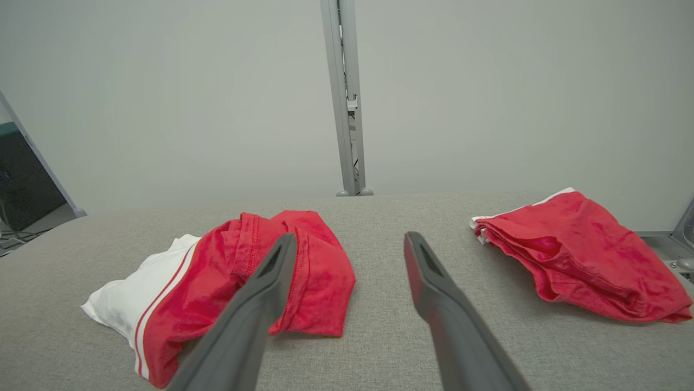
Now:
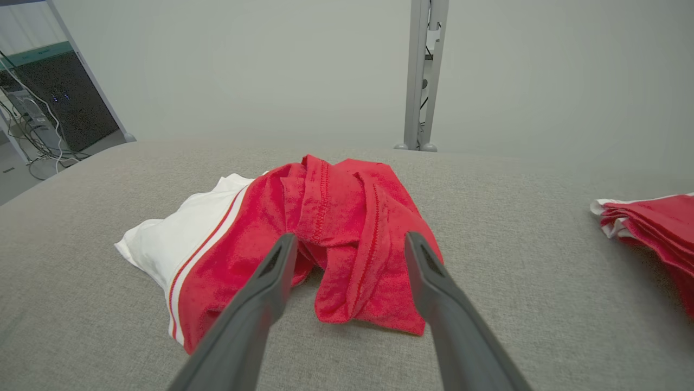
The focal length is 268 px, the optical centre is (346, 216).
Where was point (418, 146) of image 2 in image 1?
[357, 191]
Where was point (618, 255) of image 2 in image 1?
[489, 256]
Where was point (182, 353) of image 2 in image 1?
[147, 386]
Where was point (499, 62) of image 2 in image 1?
[406, 119]
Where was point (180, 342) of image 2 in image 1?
[145, 376]
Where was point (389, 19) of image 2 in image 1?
[315, 94]
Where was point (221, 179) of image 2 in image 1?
[175, 240]
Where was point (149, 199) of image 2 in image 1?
[108, 265]
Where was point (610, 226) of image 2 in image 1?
[481, 235]
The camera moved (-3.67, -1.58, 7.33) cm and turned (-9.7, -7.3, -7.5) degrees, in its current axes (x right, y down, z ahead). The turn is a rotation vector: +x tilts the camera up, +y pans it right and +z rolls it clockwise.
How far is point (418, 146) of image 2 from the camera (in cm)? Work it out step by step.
Same point in image 1: (357, 191)
Lens distortion: small
With the camera's turn undone = (357, 191) rotated by (9.7, 7.3, 7.5) degrees = (399, 147)
Disparity in x = 399 - 418 = -19 px
Pixels from centre = 399 - 346 = 53 px
Depth = (focal length * move right - pixels from centre * move ahead) / disparity = (268 * (-3.67) - 53 * 7.33) / (-19) = (-983.56 - 388.49) / (-19) = -1372.05 / (-19) = 72.2 cm
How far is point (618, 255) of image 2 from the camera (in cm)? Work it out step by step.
Same point in image 1: (489, 256)
Lens distortion: too large to triangulate
Estimated depth ~ 22.8 cm
